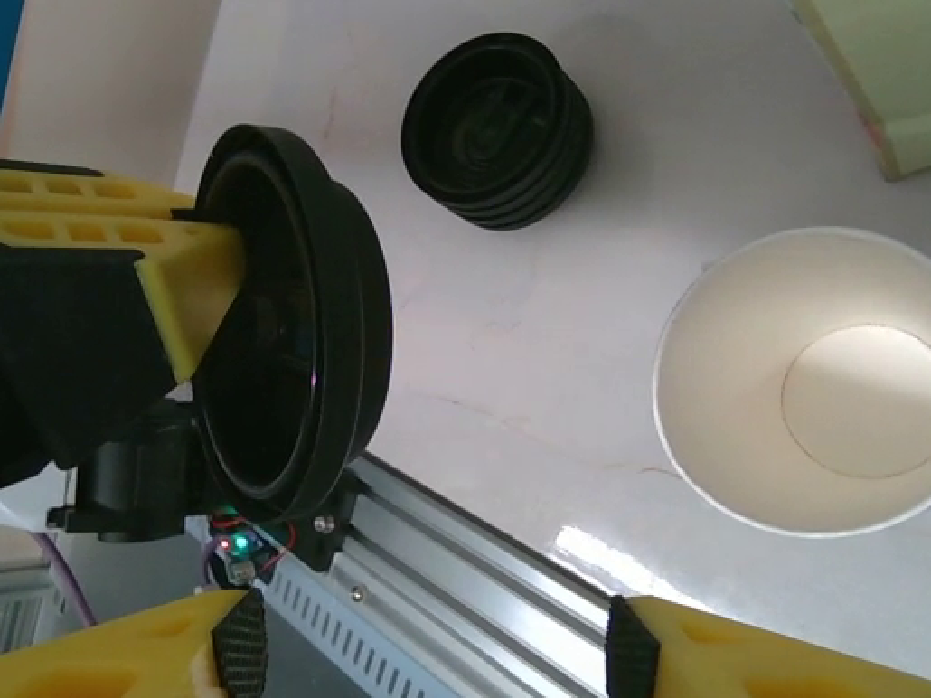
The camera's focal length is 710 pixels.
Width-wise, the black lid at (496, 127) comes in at 9.7 centimetres.
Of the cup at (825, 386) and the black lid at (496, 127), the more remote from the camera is the black lid.
